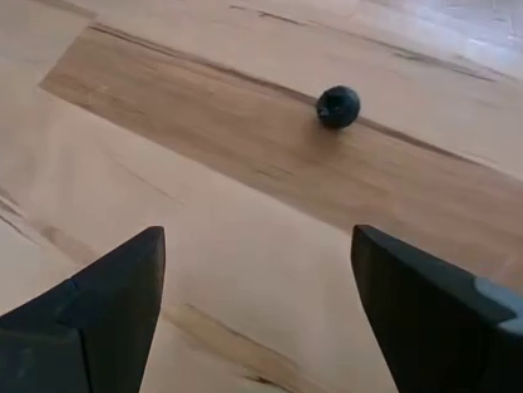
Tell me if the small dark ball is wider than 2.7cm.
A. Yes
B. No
B

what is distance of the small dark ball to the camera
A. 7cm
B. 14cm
B

